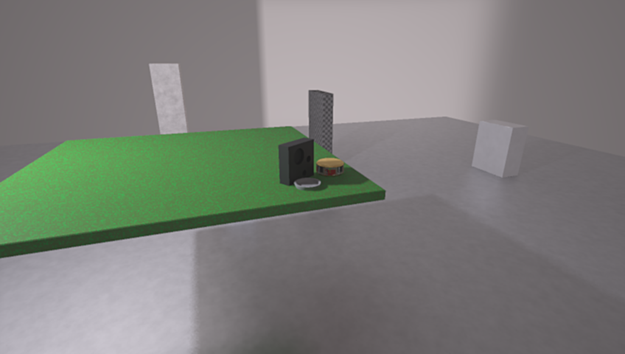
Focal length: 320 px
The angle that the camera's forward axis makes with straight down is 70°.
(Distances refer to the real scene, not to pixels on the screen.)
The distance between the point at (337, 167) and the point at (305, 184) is 5 in.
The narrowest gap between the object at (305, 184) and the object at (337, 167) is 2 in.
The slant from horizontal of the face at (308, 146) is 90°.
